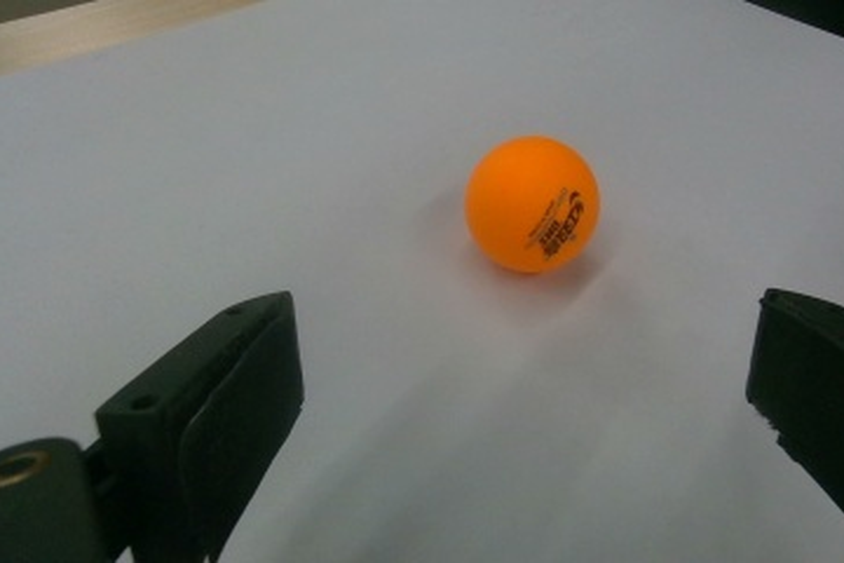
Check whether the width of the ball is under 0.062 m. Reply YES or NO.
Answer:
YES.
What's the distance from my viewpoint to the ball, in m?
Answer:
0.136
